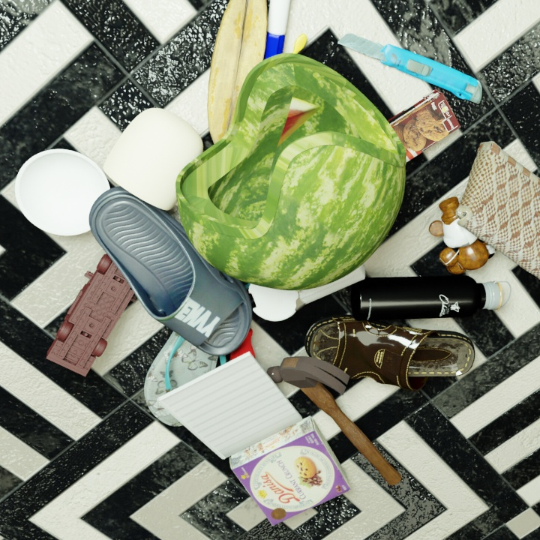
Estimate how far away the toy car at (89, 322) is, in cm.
91.5
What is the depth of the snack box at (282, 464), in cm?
110.4
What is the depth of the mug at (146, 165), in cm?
82.8
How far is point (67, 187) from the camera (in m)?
0.832
